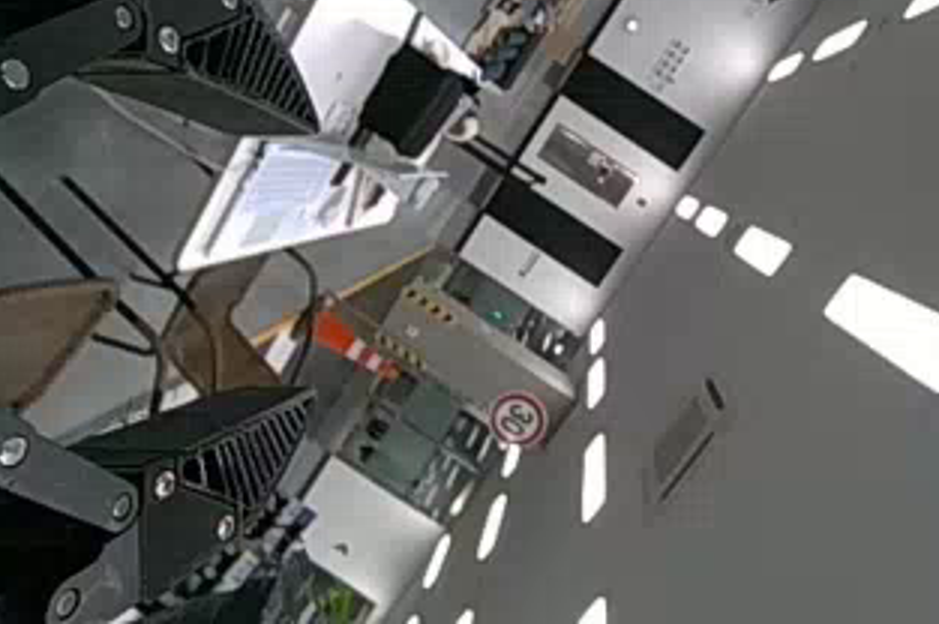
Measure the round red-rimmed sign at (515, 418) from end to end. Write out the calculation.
True size: about 44.3 cm
Edges: (490, 418), (547, 418)
Size in the image = 547 - 490 = 57 px
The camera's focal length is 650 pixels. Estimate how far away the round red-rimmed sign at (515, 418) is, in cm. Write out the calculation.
Distance = focal length * true size / size in the image = 650 * 44.3 / 57 = 505.2 cm
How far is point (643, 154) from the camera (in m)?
10.29
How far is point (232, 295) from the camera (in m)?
2.08
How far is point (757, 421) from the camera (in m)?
3.55
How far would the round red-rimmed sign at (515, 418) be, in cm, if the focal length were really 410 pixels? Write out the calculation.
Distance = focal length * true size / size in the image = 410 * 44.3 / 57 = 318.6 cm
